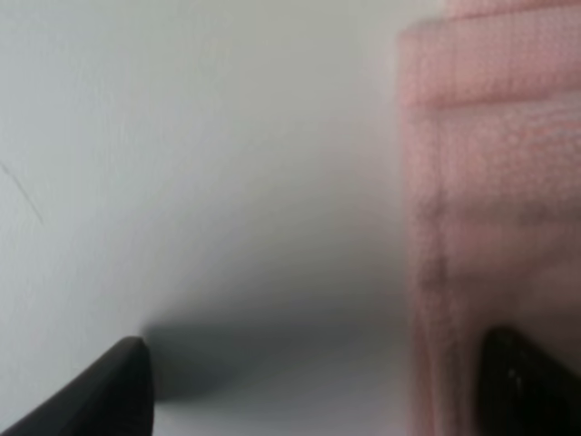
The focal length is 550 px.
Question: Estimate the camera's range to the spot at pixel (x=180, y=240).
Answer: 118 mm.

Question: how far away is the spot at pixel (x=329, y=195) from the camera in this shot
Answer: 116 mm.

Question: Distance, the spot at pixel (x=222, y=64) to the spot at pixel (x=329, y=195)?
Answer: 34 mm.

Question: Judging from the image, how far is the spot at pixel (x=327, y=342) from the spot at pixel (x=180, y=240)?
Answer: 41 mm.

Question: Depth to the spot at pixel (x=132, y=286), please.
Answer: 121 mm.

Question: Could you estimate how far the spot at pixel (x=327, y=342) is from the camera?
Answer: 126 mm.

